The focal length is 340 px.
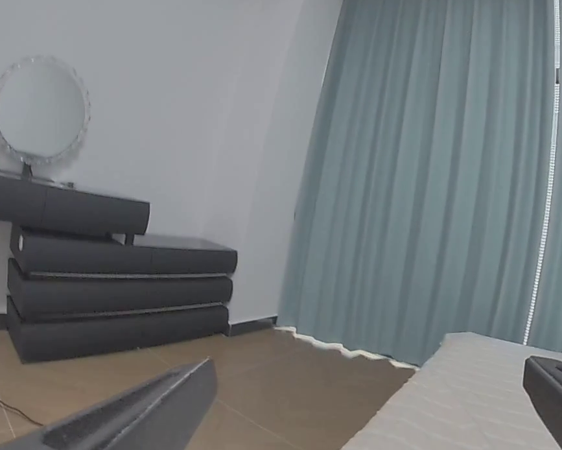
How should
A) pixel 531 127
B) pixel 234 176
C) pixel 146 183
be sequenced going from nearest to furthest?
pixel 531 127, pixel 146 183, pixel 234 176

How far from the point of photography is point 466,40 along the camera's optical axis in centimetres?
177.6

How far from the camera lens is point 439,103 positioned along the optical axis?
186.9cm

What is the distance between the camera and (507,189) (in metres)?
1.57

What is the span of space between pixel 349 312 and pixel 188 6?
2.22 metres

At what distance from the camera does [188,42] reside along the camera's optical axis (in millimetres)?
1982

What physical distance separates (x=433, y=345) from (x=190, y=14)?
2516 mm

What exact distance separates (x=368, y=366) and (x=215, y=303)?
1.03 meters

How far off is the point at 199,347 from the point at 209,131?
1.36m

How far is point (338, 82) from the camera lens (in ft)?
7.83

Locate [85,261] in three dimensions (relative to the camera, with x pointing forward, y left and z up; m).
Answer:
(1.486, 0.896, -0.170)

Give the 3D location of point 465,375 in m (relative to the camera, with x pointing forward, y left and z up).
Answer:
(0.918, -0.561, -0.498)

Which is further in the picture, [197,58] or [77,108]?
[197,58]

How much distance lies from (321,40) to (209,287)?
6.314 feet

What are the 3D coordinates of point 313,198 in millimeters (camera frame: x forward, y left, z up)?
(2413, -228, 187)

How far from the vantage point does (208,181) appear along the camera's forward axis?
2.35 meters

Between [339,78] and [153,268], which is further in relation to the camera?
[339,78]

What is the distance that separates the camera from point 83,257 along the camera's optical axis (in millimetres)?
1481

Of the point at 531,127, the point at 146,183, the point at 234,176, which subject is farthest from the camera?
the point at 234,176

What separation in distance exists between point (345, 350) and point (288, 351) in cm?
40.8

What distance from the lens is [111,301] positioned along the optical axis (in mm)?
1593

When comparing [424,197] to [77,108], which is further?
[424,197]

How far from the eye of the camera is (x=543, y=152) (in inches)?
57.07
